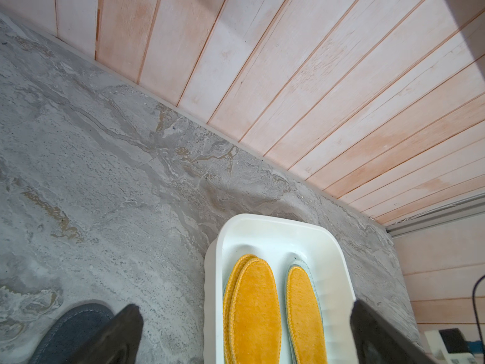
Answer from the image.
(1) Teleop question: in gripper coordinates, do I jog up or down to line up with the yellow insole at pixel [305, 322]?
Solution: In gripper coordinates, pointing straight at the yellow insole at pixel [305, 322] requires the gripper to move down.
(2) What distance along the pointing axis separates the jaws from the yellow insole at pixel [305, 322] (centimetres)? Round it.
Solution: 14 centimetres along the approach axis.
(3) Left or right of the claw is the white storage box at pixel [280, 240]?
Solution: I'm going with right.
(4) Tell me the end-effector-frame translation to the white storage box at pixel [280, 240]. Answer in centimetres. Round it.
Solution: It's 6 centimetres to the right, 14 centimetres down and 21 centimetres forward.
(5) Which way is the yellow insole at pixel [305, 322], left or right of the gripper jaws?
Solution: right
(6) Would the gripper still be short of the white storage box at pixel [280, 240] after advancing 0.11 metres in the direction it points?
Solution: yes
